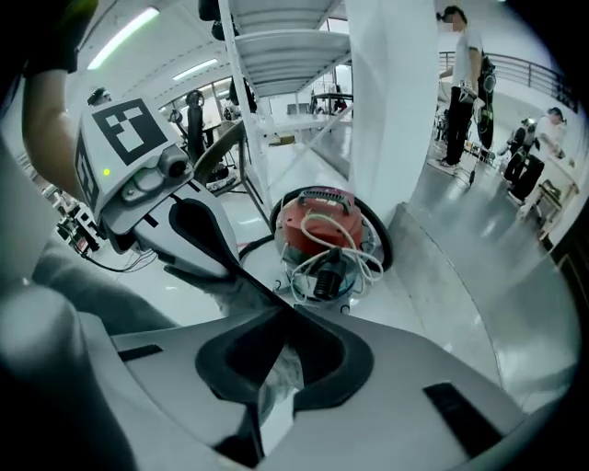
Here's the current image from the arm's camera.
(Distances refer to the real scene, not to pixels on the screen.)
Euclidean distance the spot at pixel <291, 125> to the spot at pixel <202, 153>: 1.136 m
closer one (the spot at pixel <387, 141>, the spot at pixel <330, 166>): The spot at pixel <387, 141>
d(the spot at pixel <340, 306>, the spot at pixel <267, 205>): 0.609 m
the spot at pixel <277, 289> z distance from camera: 0.649 m
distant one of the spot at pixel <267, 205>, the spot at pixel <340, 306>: The spot at pixel <267, 205>
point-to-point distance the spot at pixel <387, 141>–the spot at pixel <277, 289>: 0.752 m
